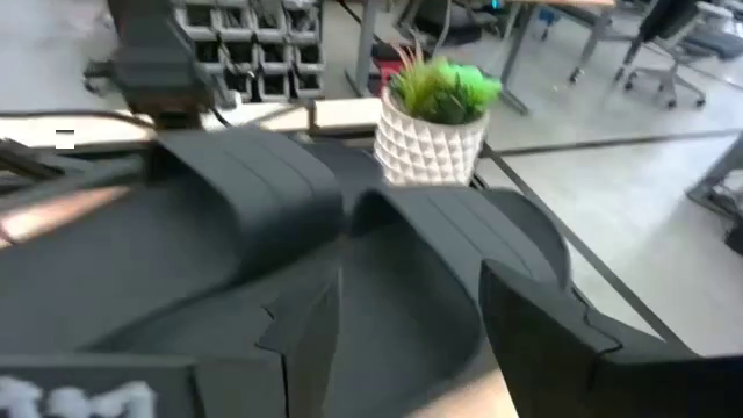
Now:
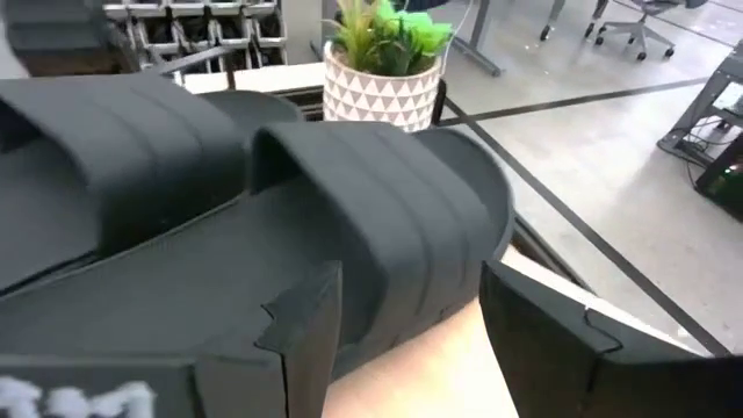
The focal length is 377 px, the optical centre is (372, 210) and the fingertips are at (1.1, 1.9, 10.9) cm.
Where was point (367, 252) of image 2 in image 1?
[466, 296]
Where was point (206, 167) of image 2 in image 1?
[315, 213]
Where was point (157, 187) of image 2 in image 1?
[282, 229]
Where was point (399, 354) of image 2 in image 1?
[474, 391]
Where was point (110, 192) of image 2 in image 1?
[252, 234]
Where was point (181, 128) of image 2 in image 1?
[299, 180]
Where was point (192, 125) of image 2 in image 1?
[305, 178]
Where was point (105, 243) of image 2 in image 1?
[238, 275]
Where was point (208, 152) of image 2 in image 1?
[317, 200]
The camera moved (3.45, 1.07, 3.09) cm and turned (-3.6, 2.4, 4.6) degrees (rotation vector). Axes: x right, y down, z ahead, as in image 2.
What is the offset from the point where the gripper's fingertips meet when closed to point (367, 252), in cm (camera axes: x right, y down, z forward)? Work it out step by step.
In image 1: (466, 296)
Lens distortion: small
Without the rotation = (466, 296) rotated by (3.6, -2.4, -4.6) degrees = (454, 264)
Disparity in x = 454 - 367 = 87 px
Pixels from centre = 454 - 372 = 82 px
Depth = (focal length × move right - pixels from centre × move ahead) / disparity = (377 × 3.45 - 82 × 3.09) / 87 = (1300.65 - 253.38) / 87 = 1047.27 / 87 = 12.0 cm
Right of the camera = (x - centre x) × depth / focal length = (367 - 372) × 12.0 / 377 = -0.2 cm
Down from the camera = (y - centre y) × depth / focal length = (252 - 210) × 12.0 / 377 = 1.3 cm
Offset = (right, down, depth) - fingertips = (-0.2, 1.3, 12.0) - (1.1, 1.9, 10.9) = (-1.3, -0.6, 1.1) cm
Between the fingers? maybe
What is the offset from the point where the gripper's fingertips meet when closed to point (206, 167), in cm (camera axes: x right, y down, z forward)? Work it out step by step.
In image 1: (315, 213)
Lens distortion: small
Without the rotation = (315, 213) rotated by (3.6, -2.4, -4.6) degrees = (298, 194)
Disparity in x = 298 - 206 = 92 px
Pixels from centre = 298 - 372 = -74 px
Depth = (focal length × move right - pixels from centre × move ahead) / disparity = (377 × 3.45 - (-74) × 3.09) / 92 = (1300.65 - (-228.66)) / 92 = 1529.31 / 92 = 16.6 cm
Right of the camera = (x - centre x) × depth / focal length = (206 - 372) × 16.6 / 377 = -7.3 cm
Down from the camera = (y - centre y) × depth / focal length = (167 - 210) × 16.6 / 377 = -1.9 cm
Offset = (right, down, depth) - fingertips = (-7.3, -1.9, 16.6) - (1.1, 1.9, 10.9) = (-8.4, -3.8, 5.7) cm
Between the fingers? no
